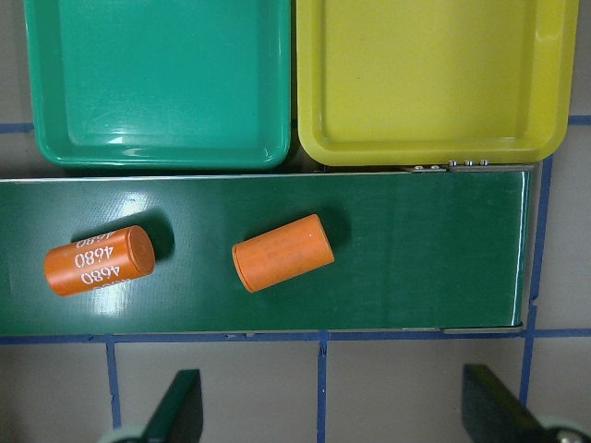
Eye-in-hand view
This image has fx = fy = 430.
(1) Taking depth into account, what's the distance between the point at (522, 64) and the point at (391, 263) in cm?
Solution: 24.4 cm
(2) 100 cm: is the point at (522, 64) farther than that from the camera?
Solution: no
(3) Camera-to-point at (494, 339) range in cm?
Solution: 49.3 cm
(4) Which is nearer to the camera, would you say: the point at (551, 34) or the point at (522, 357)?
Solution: the point at (551, 34)
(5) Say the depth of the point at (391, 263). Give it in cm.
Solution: 40.6 cm
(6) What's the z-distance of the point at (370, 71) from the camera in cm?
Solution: 43.6 cm
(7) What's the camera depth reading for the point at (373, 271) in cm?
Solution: 40.8 cm
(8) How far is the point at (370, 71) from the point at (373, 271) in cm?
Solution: 20.2 cm
